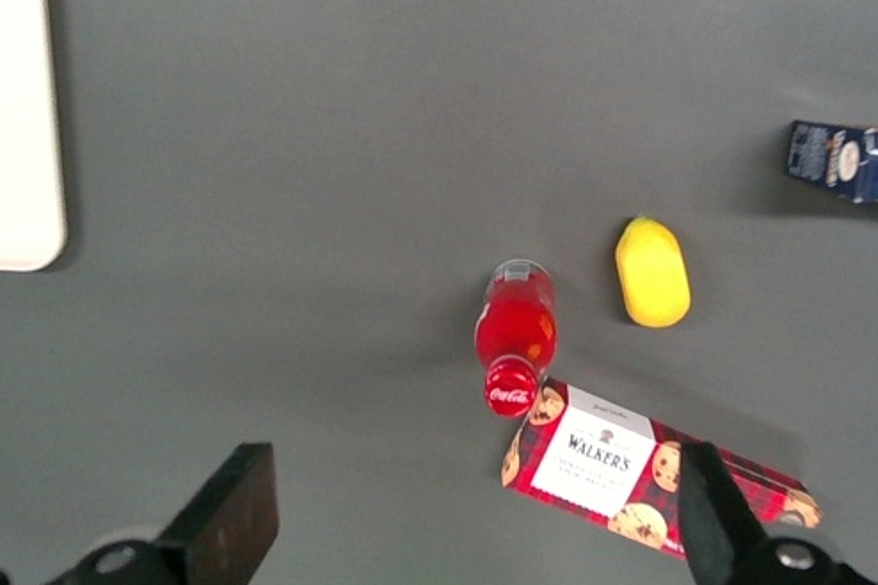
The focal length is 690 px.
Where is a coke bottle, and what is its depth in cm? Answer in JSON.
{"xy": [514, 331], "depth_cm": 40.1}
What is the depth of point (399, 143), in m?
0.527
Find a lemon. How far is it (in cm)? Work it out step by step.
Position in the image: (651, 274)
Opposite edges: (639, 216), (664, 327)
Size in pixels = sqrt((664 - 639)^2 + (327 - 216)^2) = 114 px
True size ≈ 8.4 cm
Distance from the camera = focal length * true size / size in pixels = 690 * 8.4 / 114 = 50.8 cm
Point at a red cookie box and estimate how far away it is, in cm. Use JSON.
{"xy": [656, 472], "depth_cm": 50.7}
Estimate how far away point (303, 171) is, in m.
0.533
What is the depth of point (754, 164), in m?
0.519
